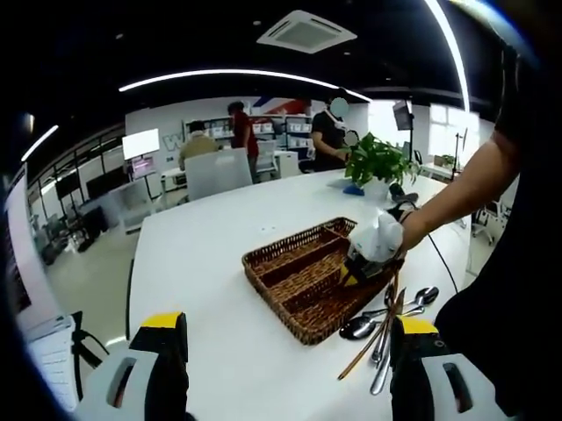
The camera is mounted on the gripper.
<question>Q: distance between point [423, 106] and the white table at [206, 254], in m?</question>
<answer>I'd say 5.836 metres.</answer>
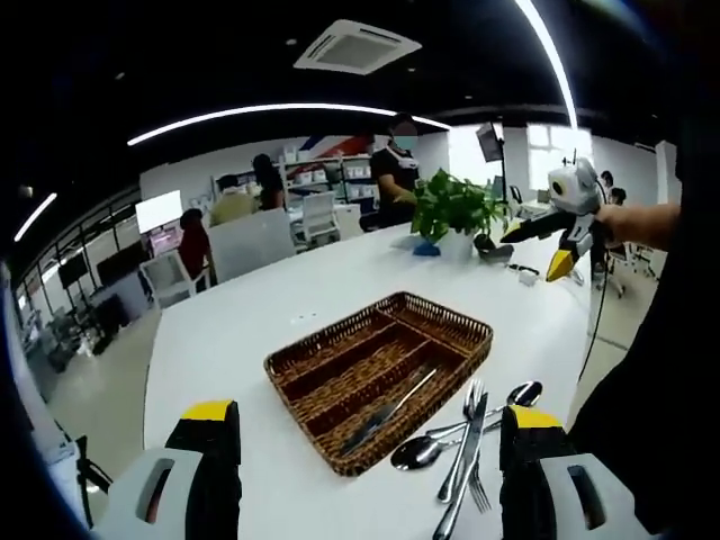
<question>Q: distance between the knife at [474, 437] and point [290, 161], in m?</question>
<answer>I'd say 5.487 metres.</answer>
